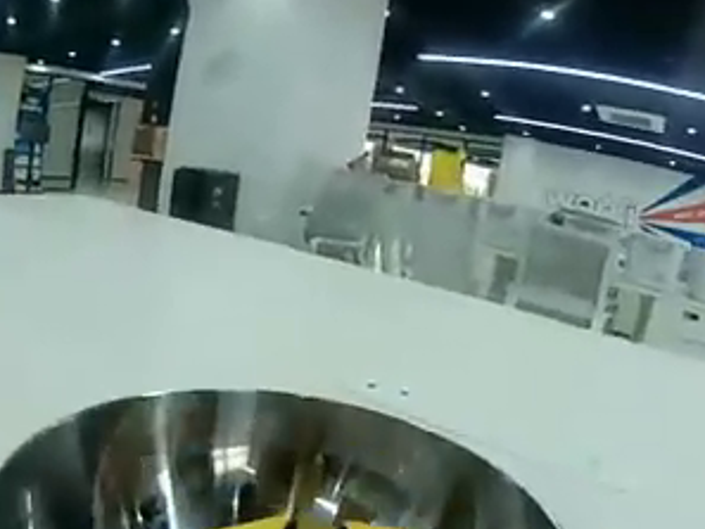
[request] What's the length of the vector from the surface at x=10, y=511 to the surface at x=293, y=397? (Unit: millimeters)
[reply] 145 millimeters
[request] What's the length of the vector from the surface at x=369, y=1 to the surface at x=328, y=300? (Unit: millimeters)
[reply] 3319 millimeters
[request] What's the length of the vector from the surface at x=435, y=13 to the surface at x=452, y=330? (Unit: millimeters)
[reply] 4180 millimeters
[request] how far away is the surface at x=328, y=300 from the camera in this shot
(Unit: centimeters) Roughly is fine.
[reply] 82 centimeters
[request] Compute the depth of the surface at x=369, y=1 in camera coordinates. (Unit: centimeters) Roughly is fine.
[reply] 342 centimeters
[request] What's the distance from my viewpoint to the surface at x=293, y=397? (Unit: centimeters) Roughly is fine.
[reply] 24 centimeters
